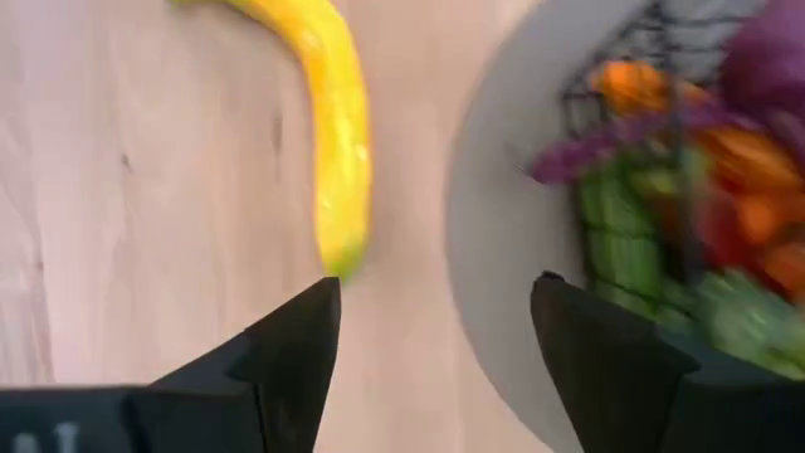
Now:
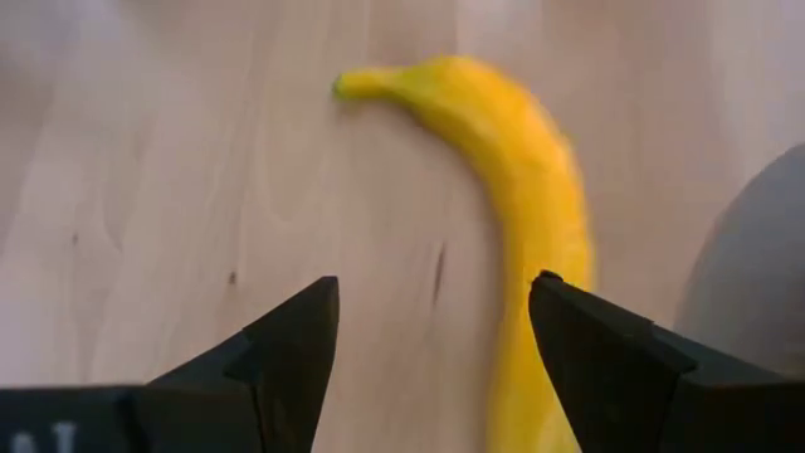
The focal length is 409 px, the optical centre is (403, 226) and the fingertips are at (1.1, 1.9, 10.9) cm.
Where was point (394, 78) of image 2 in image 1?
out of view
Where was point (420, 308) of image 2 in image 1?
[268, 165]
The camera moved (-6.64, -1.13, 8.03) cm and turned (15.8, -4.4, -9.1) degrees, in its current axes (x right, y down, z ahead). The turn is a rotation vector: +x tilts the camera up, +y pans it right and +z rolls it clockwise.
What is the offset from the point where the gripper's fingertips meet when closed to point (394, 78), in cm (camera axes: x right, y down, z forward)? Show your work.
Match in image 1: out of view, so can't triangulate
Depth ~ 19.0 cm
Right of the camera = (x - centre x) * depth / focal length = (394 - 403) * 19.0 / 409 = -0.4 cm
Down from the camera = (y - centre y) * depth / focal length = (78 - 226) * 19.0 / 409 = -6.9 cm
From the fingertips = (right, down, depth) - fingertips = (-0.4, -6.9, 19.0) - (1.1, 1.9, 10.9) = (-1.5, -8.8, 8.1) cm
Between the fingers? no
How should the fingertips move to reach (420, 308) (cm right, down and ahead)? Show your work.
Match in image 1: (268, 165)
Lens distortion: small
Corrected for the turn = (268, 165) rotated by (-15.8, 4.4, 9.1) degrees = (305, 261)
Shift in x = 305 - 420 = -115 px
Pixels from centre = 305 - 403 = -98 px
Depth = (focal length * move right - pixels from centre * move ahead) / shift = (409 * (-6.64) - (-98) * 8.03) / (-115) = (-2715.76 - (-786.94)) / (-115) = -1928.82 / (-115) = 16.8 cm
Right of the camera = (x - centre x) * depth / focal length = (420 - 403) * 16.8 / 409 = 0.7 cm
Down from the camera = (y - centre y) * depth / focal length = (308 - 226) * 16.8 / 409 = 3.4 cm
From the fingertips = (right, down, depth) - fingertips = (0.7, 3.4, 16.8) - (1.1, 1.9, 10.9) = (-0.4, 1.5, 5.9) cm
Between the fingers? no
